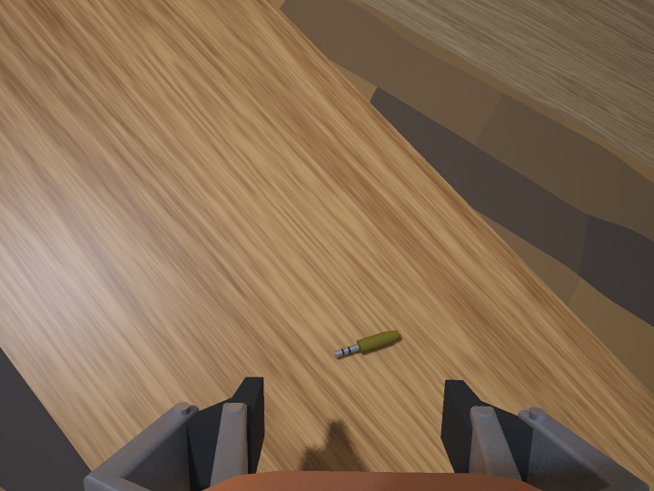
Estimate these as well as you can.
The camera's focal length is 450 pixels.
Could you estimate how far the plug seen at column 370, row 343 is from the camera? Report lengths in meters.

The depth is 0.235 meters.

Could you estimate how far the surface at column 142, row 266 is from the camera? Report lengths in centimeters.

Approximately 23.7 centimeters.

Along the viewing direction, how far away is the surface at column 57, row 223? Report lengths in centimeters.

Around 23.7 centimeters.

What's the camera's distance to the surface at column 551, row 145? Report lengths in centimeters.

Somewhere near 30.1 centimeters.

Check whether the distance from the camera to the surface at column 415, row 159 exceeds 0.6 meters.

No

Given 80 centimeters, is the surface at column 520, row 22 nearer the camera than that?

No

